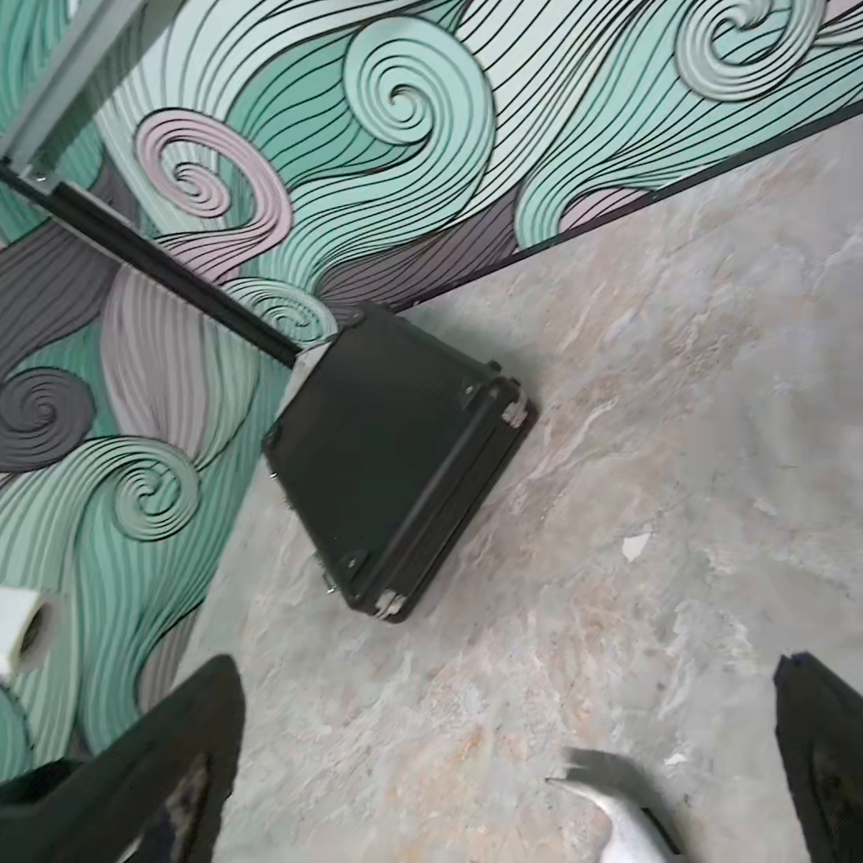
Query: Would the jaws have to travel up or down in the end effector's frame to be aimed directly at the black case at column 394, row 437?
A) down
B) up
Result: A)
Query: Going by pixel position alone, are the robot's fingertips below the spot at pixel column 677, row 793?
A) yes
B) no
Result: B)
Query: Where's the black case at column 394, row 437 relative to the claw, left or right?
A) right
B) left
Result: B)
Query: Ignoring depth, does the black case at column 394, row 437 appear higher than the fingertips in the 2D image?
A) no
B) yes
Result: B)
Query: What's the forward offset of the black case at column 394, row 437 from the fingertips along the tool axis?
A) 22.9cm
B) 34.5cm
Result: B)
